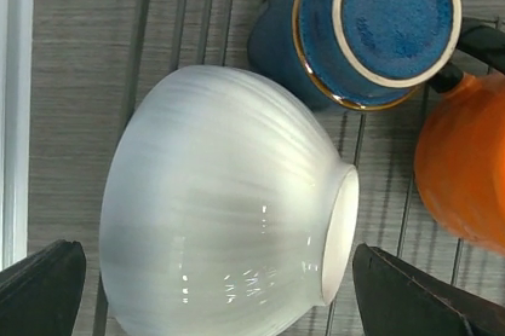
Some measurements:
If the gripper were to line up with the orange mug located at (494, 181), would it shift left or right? Right
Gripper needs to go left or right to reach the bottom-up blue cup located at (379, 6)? Right
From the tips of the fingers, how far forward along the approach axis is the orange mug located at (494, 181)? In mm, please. Roughly 26 millimetres
